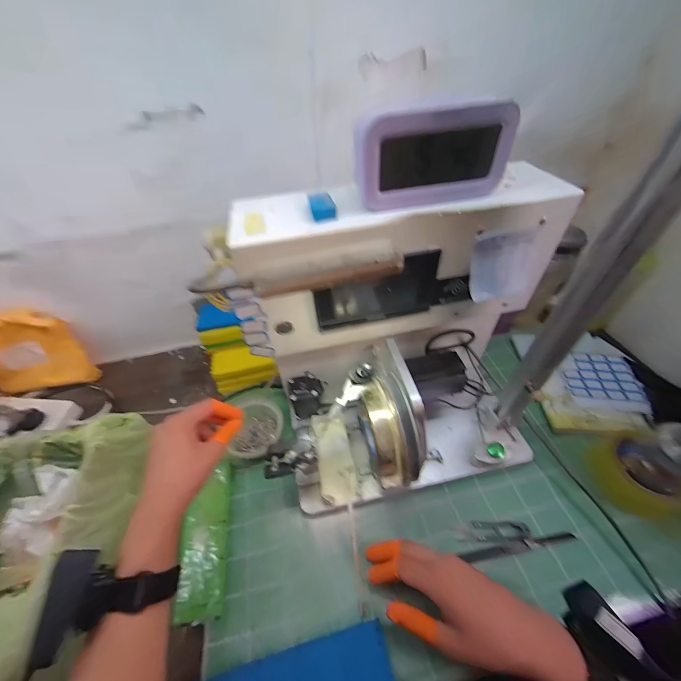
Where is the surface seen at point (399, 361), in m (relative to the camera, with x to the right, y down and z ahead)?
(0.066, 0.024, 0.334)

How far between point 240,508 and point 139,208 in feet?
1.63

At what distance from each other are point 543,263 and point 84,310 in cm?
74.0

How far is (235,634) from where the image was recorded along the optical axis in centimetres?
33.7

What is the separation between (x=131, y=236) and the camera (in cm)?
49.1

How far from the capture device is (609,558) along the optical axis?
0.36 metres

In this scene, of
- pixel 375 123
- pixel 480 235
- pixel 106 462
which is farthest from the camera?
pixel 106 462

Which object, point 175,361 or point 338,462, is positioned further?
point 175,361

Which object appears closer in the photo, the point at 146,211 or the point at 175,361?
the point at 146,211

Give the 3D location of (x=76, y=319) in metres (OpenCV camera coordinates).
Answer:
(-0.489, -0.039, 0.550)

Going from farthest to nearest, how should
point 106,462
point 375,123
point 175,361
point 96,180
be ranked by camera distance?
1. point 175,361
2. point 96,180
3. point 106,462
4. point 375,123

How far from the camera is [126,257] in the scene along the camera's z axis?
0.50m

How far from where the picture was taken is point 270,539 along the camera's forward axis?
0.40 metres

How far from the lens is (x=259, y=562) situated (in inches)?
14.95

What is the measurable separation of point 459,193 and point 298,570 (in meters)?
0.48

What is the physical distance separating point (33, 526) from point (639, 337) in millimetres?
925

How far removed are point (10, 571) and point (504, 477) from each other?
653mm

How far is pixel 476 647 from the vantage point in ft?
0.90

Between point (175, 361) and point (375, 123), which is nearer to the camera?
point (375, 123)

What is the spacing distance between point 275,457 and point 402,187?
31.9cm

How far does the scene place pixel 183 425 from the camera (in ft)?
1.08

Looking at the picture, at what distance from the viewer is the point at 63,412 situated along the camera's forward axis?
0.53 m

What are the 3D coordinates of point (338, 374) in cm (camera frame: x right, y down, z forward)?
(-0.3, 5.5, 48.5)
